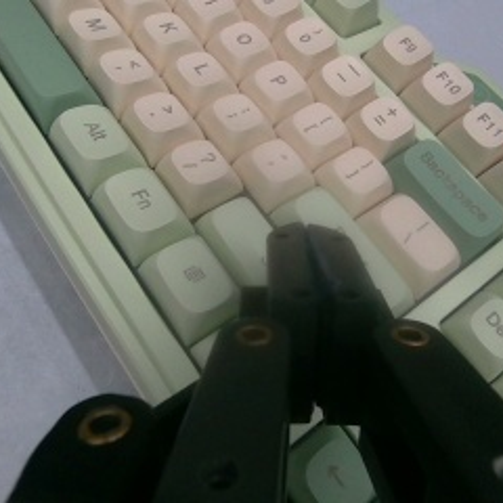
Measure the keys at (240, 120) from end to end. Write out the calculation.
Physical size: about 1.5 cm
Endpoints: (214, 138), (256, 110)
Size in pixels = sqrt((256 - 214)^2 + (138 - 110)^2) = 50 px
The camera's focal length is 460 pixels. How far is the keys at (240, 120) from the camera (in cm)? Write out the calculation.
Depth = focal length * physical size / size in pixels = 460 * 1.5 / 50 = 13.8 cm
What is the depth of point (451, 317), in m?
0.119
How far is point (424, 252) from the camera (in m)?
0.120
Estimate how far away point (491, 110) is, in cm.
14.0
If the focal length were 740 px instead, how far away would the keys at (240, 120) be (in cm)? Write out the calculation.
Depth = focal length * physical size / size in pixels = 740 * 1.5 / 50 = 22.2 cm
